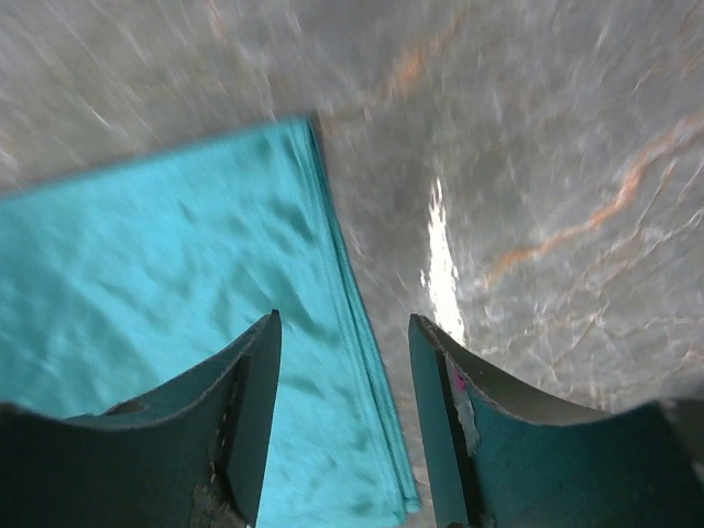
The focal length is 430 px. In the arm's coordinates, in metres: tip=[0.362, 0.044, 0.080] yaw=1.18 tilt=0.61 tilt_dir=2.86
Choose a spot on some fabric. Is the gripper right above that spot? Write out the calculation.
Fabric: pixel (138, 264)
Spot straight below the gripper: (355, 271)
Gap right in the image ≈ -0.112 m
Gap up in the image ≈ 0.002 m
Image right, in the arm's axes = (cos(yaw), sin(yaw)) = (cos(1.18), sin(1.18)) = (0.381, 0.925)
Image up, in the arm's axes = (-sin(yaw), cos(yaw)) = (-0.925, 0.381)
Move = gap right × image right + gap up × image up = -0.112 × (0.381, 0.925) + 0.002 × (-0.925, 0.381) = (-0.045, -0.103) m
Target = tip + move = (0.362, 0.044) + (-0.045, -0.103) = (0.317, -0.059) m
Distance to move = √((-0.045)² + (-0.103)²) = 0.112 m
Lined up (within 0.02 m)? 0.112 ≥ 0.02, so no
